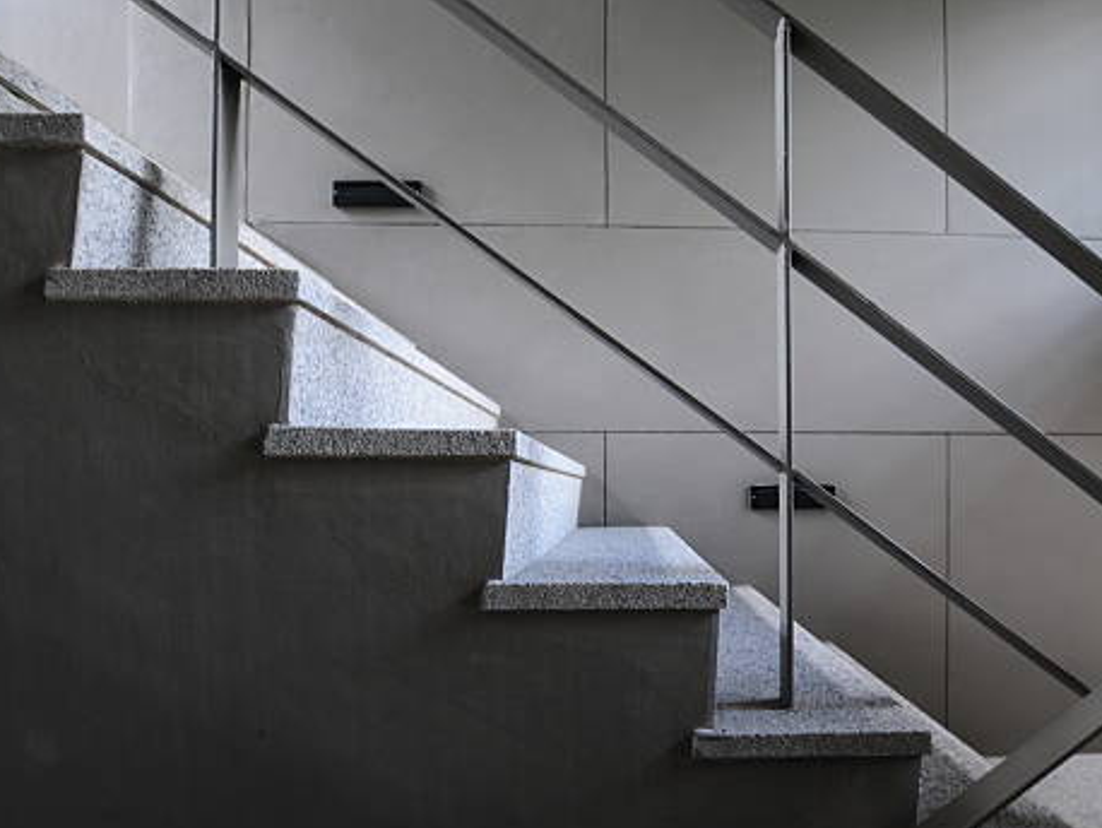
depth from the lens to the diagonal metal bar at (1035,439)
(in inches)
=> 49.6in
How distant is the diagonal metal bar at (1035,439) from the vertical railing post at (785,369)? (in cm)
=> 30.6cm
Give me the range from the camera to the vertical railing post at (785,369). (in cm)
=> 131.3cm
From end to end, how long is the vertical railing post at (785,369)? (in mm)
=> 825mm
